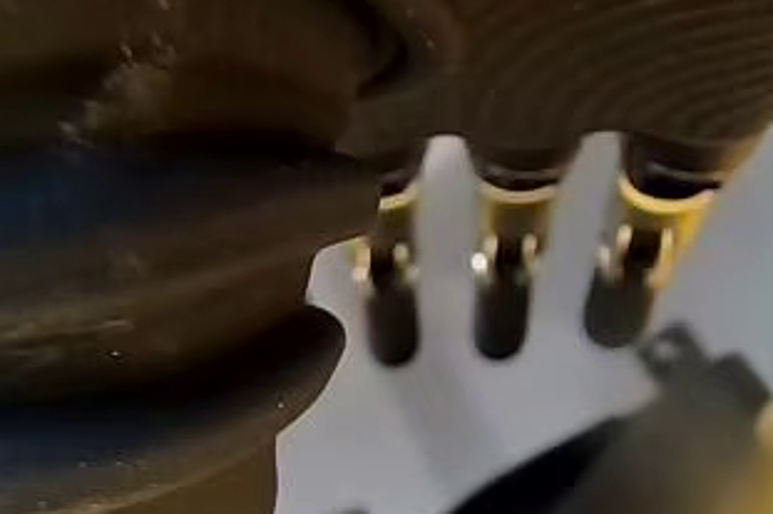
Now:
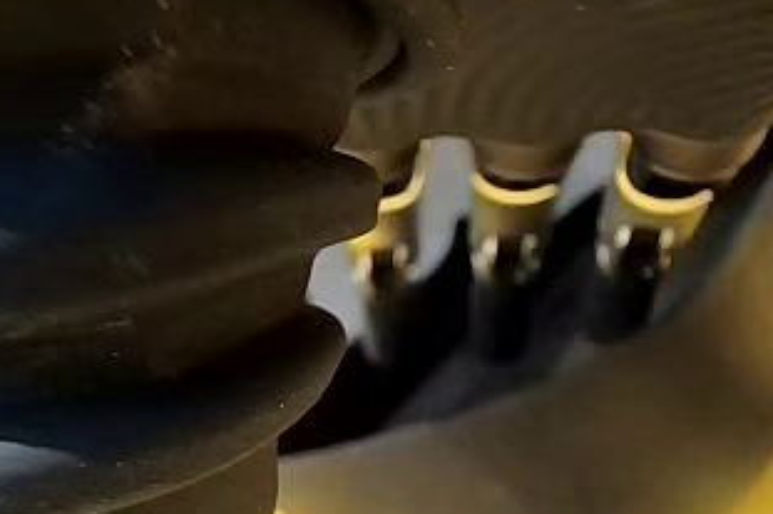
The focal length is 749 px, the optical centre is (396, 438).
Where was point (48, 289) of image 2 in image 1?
on the gripper
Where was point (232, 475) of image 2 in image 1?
on the gripper
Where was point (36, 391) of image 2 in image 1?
on the gripper
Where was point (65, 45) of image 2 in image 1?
on the gripper
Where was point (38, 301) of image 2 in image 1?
on the gripper
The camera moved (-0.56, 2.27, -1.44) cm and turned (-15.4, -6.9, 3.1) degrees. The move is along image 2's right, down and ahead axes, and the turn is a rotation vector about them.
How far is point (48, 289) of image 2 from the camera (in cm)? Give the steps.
Match in image 1: it moves with the camera, so can't triangulate
Estimated depth ≈ 4.6 cm
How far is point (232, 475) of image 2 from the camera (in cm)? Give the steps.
Match in image 1: it moves with the camera, so can't triangulate
Estimated depth ≈ 6.2 cm
